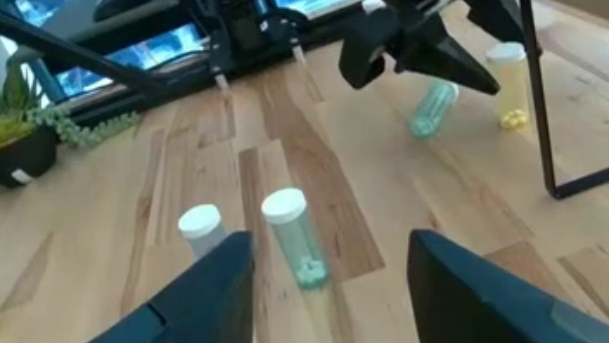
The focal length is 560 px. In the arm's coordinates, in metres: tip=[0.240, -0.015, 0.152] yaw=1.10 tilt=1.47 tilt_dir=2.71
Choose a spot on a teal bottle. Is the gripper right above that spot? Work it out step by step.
Teal bottle: pixel (433, 108)
Spot straight below the gripper: below the picture
Error right in the picture ≈ 0.073 m
Error up in the picture ≈ 0.358 m
Picture right, in the arm's axes = (cos(yaw), sin(yaw)) = (cos(1.10), sin(1.10)) = (0.454, 0.891)
Picture up, in the arm's axes = (-sin(yaw), cos(yaw)) = (-0.891, 0.454)
Move = error right × picture right + error up × picture up = 0.073 × (0.454, 0.891) + 0.358 × (-0.891, 0.454) = (-0.286, 0.228) m
Target = tip + move = (0.240, -0.015) + (-0.286, 0.228) = (-0.046, 0.213) m
Length of the move = √((-0.286)² + 0.228²) = 0.366 m
Lined up (within 0.02 m)? 0.366 ≥ 0.02, so no
